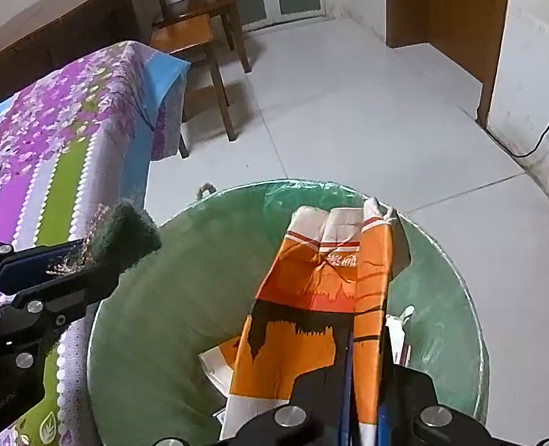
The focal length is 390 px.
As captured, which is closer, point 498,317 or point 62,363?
point 62,363

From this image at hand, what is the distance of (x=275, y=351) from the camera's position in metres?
0.119

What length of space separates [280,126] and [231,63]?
2.507 feet

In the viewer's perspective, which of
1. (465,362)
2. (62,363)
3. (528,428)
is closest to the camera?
(465,362)

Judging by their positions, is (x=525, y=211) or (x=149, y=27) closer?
(x=525, y=211)

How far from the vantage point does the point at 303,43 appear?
2.158 meters

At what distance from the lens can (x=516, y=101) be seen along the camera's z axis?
1.129 metres

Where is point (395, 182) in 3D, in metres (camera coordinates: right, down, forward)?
(0.405, -0.140, 1.281)

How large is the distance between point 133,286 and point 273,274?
17.7cm

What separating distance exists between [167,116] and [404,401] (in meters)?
0.699

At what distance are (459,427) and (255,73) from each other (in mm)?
2086

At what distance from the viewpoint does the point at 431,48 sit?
6.226 ft

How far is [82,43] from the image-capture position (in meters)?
1.406

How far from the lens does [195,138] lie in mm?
1671

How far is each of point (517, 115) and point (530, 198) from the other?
11.99 inches

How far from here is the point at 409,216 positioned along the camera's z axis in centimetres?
116.8

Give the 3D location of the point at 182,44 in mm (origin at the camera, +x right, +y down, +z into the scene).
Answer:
(-369, -653, 1332)

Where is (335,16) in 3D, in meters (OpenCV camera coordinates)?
(0.349, -1.418, 2.409)

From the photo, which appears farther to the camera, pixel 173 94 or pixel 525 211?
pixel 525 211

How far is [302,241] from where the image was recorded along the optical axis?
0.134 metres

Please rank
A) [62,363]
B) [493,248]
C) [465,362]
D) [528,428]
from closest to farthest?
[465,362] < [62,363] < [528,428] < [493,248]

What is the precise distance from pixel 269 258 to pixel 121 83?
0.345m

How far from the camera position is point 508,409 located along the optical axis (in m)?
0.729
